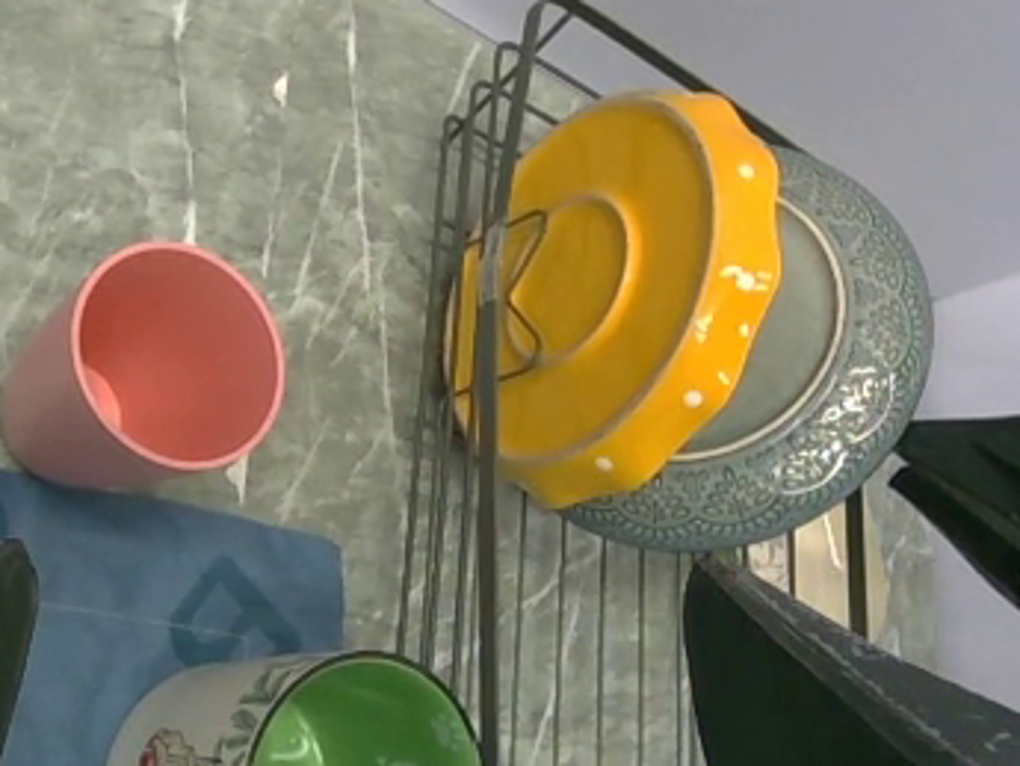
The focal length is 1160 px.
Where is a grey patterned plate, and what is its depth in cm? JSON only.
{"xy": [829, 394], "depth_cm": 46.7}
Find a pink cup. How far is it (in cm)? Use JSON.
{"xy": [152, 380], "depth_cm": 45.3}
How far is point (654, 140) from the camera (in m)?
0.493
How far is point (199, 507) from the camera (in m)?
0.497
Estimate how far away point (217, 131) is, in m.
0.542
